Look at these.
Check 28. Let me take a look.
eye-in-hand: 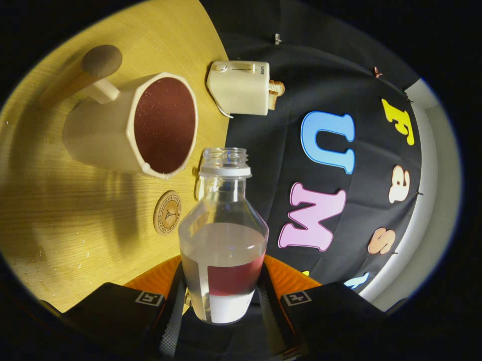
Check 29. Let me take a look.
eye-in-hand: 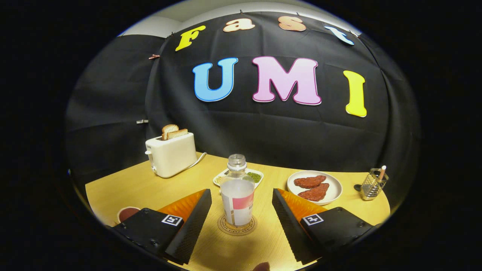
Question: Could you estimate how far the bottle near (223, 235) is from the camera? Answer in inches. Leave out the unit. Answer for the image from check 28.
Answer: 3.5

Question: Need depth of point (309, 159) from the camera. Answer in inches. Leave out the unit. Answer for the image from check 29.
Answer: 21.9

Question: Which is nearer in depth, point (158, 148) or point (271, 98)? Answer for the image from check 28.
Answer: point (158, 148)

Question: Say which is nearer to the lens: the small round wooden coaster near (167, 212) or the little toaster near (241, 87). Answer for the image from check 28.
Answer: small round wooden coaster

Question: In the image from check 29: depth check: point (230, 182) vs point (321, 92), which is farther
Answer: point (321, 92)

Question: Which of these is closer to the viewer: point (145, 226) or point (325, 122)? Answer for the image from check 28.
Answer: point (145, 226)

